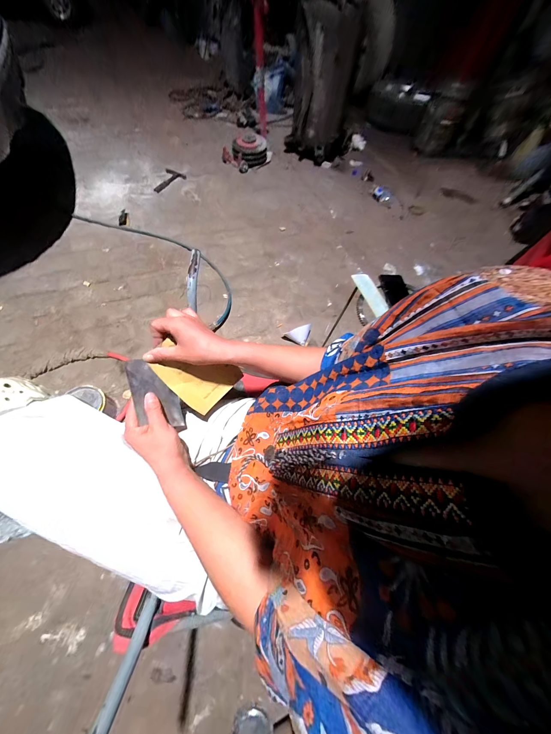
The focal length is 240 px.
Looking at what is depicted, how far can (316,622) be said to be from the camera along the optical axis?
0.715 feet

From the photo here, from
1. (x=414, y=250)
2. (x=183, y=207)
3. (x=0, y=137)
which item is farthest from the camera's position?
(x=183, y=207)

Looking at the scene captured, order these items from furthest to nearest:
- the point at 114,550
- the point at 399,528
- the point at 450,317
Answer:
the point at 114,550 → the point at 450,317 → the point at 399,528

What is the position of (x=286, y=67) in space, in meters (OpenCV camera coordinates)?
(0.084, -2.299, 1.876)

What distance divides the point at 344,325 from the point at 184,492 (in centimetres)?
97.0

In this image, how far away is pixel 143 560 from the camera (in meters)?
0.320

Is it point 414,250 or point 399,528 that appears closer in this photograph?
point 399,528

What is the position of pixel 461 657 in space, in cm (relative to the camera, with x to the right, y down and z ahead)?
(10.6, 16.6, 14.0)

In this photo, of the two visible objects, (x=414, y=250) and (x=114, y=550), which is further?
(x=414, y=250)

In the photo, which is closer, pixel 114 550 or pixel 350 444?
pixel 350 444

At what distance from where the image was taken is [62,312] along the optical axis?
1.079m

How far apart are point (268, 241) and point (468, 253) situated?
113.2 centimetres

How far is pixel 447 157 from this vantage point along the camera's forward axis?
1.735 metres

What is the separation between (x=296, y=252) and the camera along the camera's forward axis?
132.6 centimetres

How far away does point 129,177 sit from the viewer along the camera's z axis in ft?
5.104

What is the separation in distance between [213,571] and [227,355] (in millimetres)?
288

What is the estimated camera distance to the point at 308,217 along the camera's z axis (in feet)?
4.578

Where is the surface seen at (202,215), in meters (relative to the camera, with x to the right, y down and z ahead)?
(-0.459, -0.945, 1.527)

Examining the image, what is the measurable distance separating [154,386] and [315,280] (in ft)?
3.524

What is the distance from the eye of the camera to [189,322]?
0.382m

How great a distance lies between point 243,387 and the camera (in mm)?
583

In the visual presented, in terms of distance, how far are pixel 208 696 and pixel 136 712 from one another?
0.535 feet

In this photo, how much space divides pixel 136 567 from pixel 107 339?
3.127ft
